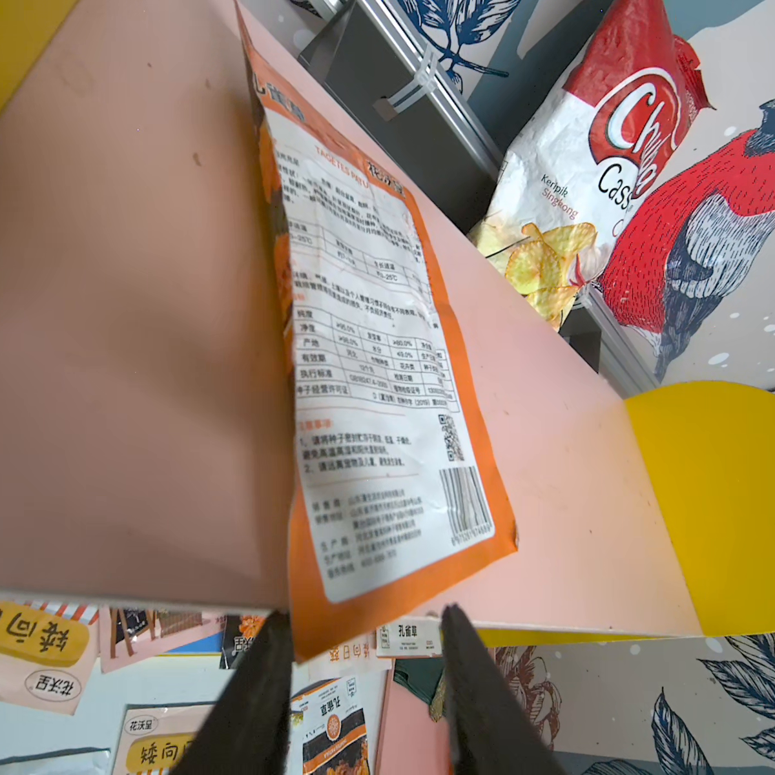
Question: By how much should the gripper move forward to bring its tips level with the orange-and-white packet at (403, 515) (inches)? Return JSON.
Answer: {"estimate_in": 1.3}

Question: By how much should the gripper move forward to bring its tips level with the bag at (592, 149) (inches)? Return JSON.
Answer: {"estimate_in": 10.4}

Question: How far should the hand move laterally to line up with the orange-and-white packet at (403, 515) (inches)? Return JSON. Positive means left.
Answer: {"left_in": -0.4}

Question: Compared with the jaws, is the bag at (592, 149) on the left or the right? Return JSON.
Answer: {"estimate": "right"}

